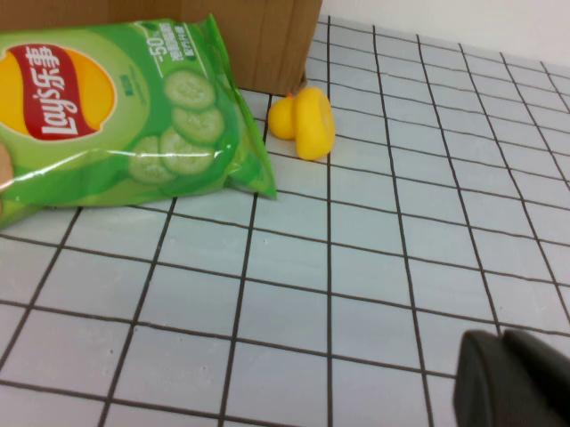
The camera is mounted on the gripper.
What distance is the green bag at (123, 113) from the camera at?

Maybe 29.0 cm.

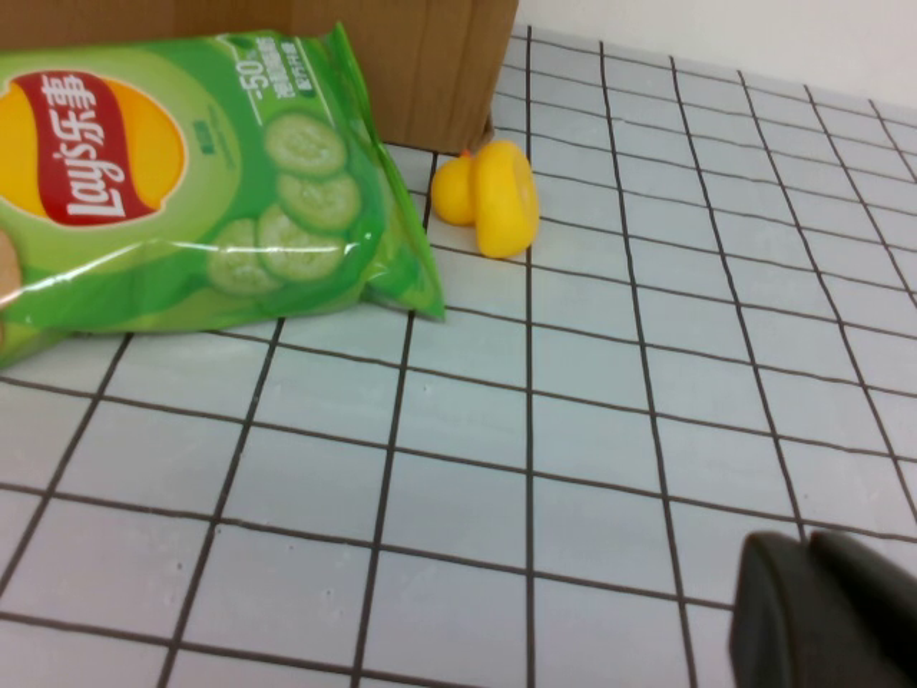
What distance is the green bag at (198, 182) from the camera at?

Maybe 29.0 cm.

